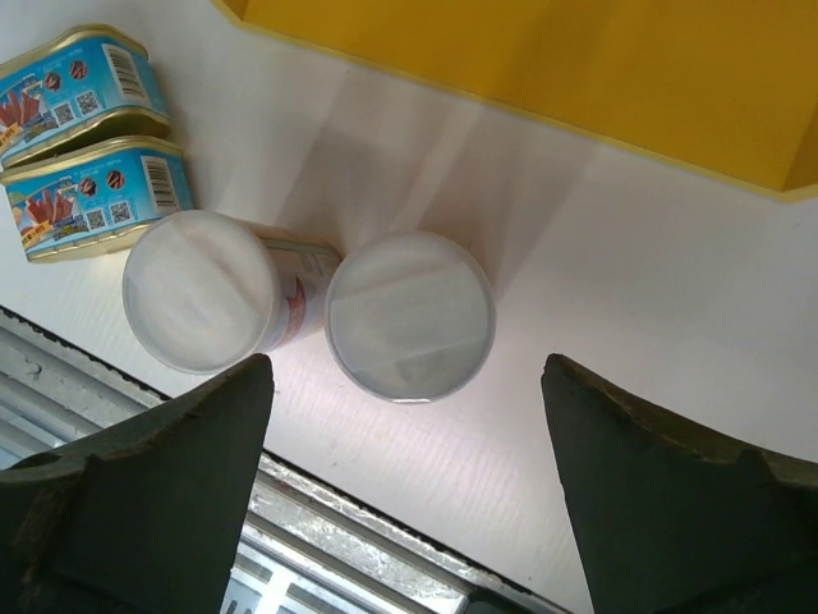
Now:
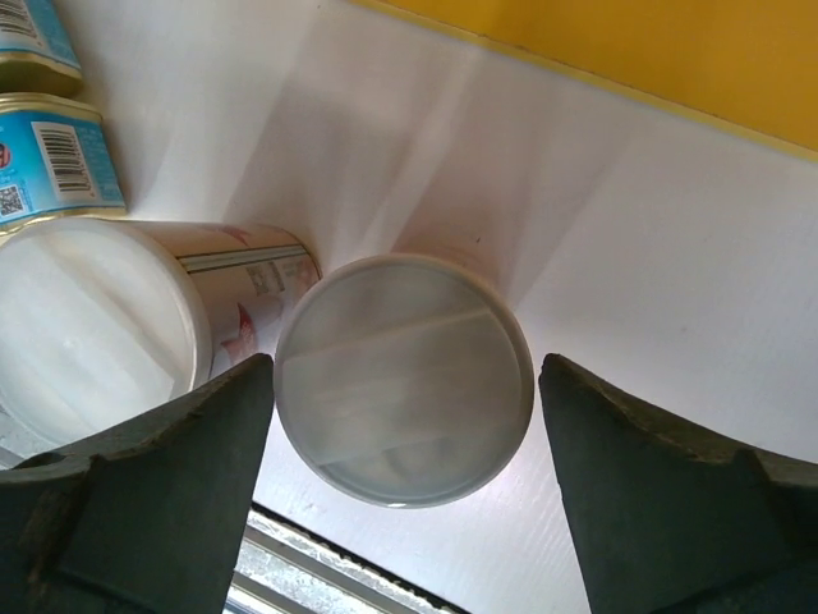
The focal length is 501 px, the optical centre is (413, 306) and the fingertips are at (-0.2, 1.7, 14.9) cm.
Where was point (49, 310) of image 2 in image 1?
[177, 271]
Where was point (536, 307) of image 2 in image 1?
[518, 294]
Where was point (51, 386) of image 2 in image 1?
[176, 325]
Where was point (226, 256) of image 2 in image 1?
[287, 244]
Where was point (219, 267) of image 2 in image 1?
[283, 250]
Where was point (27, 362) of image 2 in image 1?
[160, 308]
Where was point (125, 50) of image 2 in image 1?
[203, 105]
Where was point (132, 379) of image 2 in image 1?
[231, 318]
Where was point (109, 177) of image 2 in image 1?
[186, 197]
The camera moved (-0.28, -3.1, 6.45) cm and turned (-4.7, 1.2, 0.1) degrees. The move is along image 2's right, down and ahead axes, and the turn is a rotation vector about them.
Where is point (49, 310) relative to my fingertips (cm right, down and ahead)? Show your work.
Same point in image 1: (177, 271)
Lens distortion: small
Corrected for the turn = (177, 271) rotated by (4.7, -1.2, -0.1) degrees = (162, 229)
Parallax in x = 162 − 49 = 113 px
Pixels from centre = 162 − 413 = -251 px
Depth = (focal length × move right − pixels from centre × move ahead) / parallax = (501 × (-0.28) − (-251) × 6.45) / 113 = (-140.28 − (-1618.95)) / 113 = 1478.67 / 113 = 13.1 cm
Right of the camera ≈ -9.7 cm
Down from the camera ≈ 0.1 cm
Offset = (right, down, depth) − fingertips = (-9.7, 0.1, 13.1) − (-0.2, 1.7, 14.9) = (-9.5, -1.6, -1.8) cm
Between the fingers? no
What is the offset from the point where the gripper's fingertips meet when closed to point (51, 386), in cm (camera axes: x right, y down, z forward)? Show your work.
Same point in image 1: (176, 325)
Lens distortion: small
Corrected for the turn = (176, 325) rotated by (4.7, -1.2, -0.1) degrees = (163, 284)
Parallax in x = 163 − 51 = 112 px
Pixels from centre = 163 − 413 = -250 px
Depth = (focal length × move right − pixels from centre × move ahead) / parallax = (501 × (-0.28) − (-250) × 6.45) / 112 = (-140.28 − (-1612.5)) / 112 = 1472.22 / 112 = 13.1 cm
Right of the camera = (x − centre x) × depth / focal length = (51 − 413) × 13.1 / 501 = -9.5 cm
Down from the camera = (y − centre y) × depth / focal length = (386 − 306) × 13.1 / 501 = 2.1 cm
Offset = (right, down, depth) − fingertips = (-9.5, 2.1, 13.1) − (-0.2, 1.7, 14.9) = (-9.3, 0.4, -1.8) cm
Between the fingers? no
